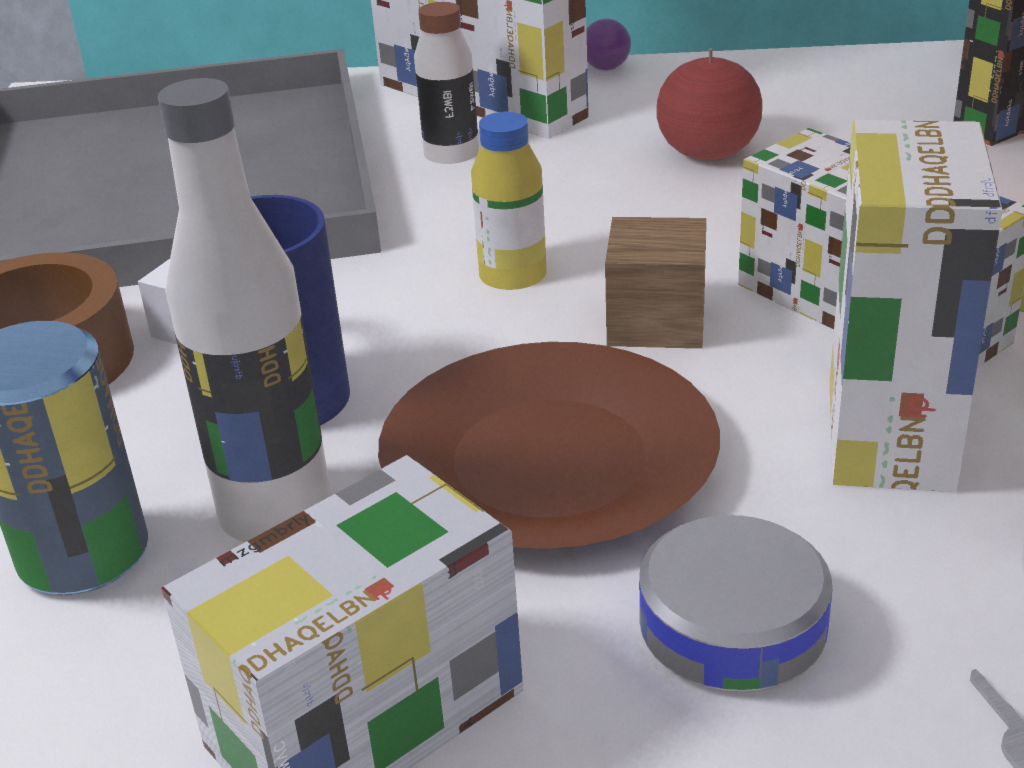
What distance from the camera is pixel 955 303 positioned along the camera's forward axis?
647 millimetres

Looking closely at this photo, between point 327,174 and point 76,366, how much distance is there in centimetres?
44.8

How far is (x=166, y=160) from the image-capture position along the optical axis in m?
1.082

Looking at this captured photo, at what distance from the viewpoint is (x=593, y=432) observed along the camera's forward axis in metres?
0.761

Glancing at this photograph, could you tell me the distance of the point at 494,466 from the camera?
741 mm

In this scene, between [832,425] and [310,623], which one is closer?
[310,623]

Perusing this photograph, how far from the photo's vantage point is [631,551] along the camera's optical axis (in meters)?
0.686

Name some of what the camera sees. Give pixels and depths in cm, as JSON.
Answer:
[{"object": "bottle", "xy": [445, 86], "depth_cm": 102.0}, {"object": "block", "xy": [655, 282], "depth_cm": 80.8}]

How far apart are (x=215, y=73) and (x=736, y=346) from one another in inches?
22.13

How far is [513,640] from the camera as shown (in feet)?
1.946

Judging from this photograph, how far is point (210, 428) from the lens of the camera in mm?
670

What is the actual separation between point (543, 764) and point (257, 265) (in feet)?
0.828

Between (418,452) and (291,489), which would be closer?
(291,489)

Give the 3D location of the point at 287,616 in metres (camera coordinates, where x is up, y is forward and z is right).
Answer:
(-0.088, 0.526, -0.085)

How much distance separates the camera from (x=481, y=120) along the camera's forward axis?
2.818 feet

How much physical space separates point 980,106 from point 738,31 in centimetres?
44.5

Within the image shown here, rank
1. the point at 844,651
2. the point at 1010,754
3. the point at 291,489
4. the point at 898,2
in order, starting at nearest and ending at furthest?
the point at 1010,754, the point at 844,651, the point at 291,489, the point at 898,2

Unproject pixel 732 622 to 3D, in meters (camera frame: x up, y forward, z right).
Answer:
(-0.102, 0.593, 0.094)
